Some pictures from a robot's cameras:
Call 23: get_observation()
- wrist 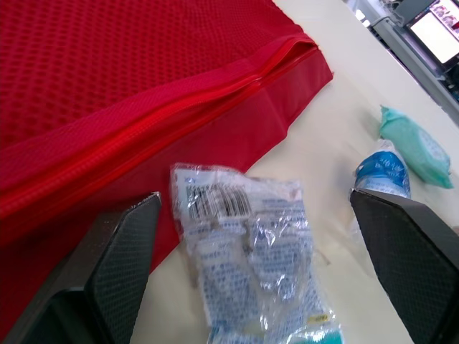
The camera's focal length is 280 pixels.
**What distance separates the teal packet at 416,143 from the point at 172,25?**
24.4cm

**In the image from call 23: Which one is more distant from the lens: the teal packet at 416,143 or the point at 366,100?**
The point at 366,100

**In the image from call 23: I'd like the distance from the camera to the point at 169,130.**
11.0cm

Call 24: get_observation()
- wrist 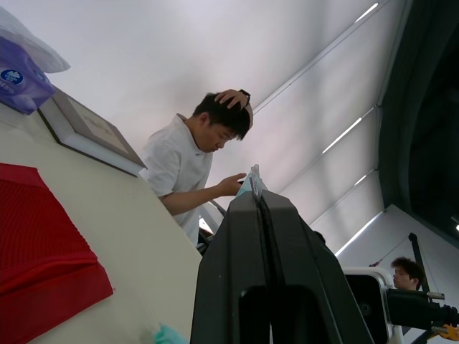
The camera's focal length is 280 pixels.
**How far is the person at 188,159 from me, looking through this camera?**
101.5cm

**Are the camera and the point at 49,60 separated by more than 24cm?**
Yes

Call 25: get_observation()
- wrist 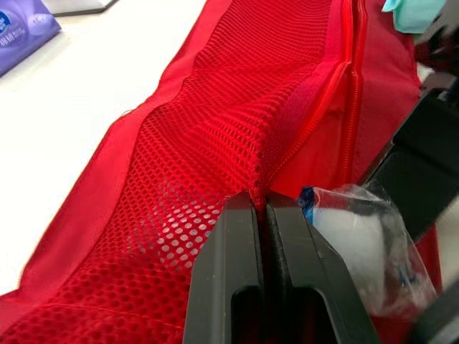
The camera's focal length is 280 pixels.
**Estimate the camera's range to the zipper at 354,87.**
15.3cm

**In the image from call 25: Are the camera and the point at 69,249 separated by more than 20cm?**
No

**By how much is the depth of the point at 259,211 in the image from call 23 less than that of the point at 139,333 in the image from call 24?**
18.1cm

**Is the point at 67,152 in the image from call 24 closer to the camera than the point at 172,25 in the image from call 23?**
No

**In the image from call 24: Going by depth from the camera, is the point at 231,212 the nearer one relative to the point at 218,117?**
Yes

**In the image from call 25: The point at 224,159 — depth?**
11.6cm

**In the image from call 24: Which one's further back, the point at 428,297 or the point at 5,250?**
The point at 5,250

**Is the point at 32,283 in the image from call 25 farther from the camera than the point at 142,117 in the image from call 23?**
Yes

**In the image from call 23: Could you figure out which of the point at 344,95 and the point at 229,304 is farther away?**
The point at 344,95

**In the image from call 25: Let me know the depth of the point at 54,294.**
11.3cm

